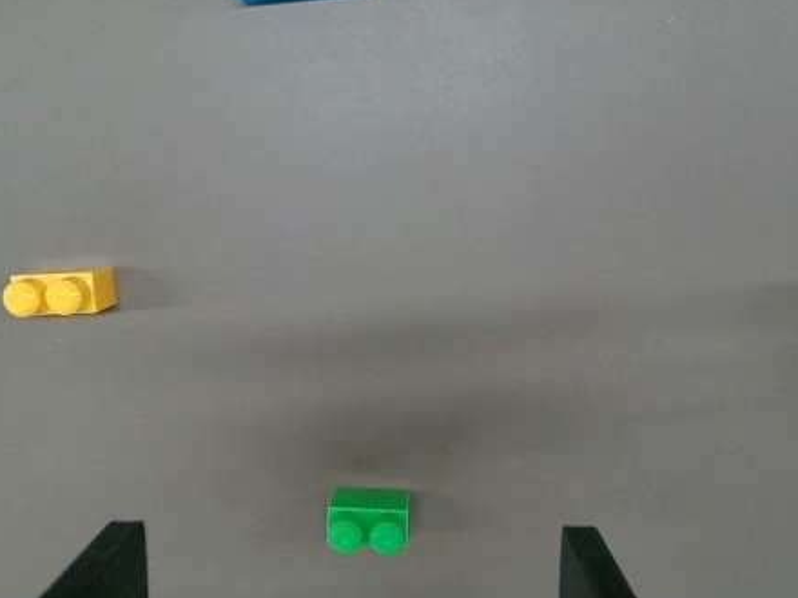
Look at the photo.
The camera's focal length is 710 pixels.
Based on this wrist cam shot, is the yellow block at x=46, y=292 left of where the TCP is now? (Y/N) Y.
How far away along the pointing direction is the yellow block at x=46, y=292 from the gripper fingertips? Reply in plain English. Counting only the direction the gripper points, the yellow block at x=46, y=292 is ahead of the jaw tips by 34.9 cm.
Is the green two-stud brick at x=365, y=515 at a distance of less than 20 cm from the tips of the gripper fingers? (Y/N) N.
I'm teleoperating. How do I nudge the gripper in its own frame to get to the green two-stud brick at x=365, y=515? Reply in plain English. The fingertips will meet the green two-stud brick at x=365, y=515 after a gripper-frame move of 1.7 cm left, 15.4 cm down and 36.0 cm forward.
